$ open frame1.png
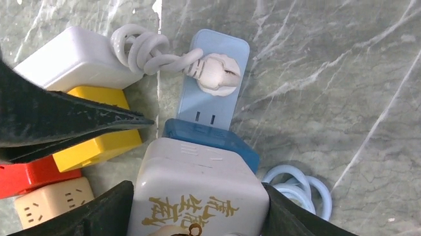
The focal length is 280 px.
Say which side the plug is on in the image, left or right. left
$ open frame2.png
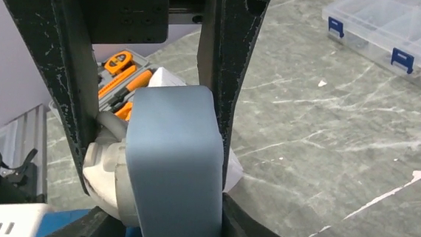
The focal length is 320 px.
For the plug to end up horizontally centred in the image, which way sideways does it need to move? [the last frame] right
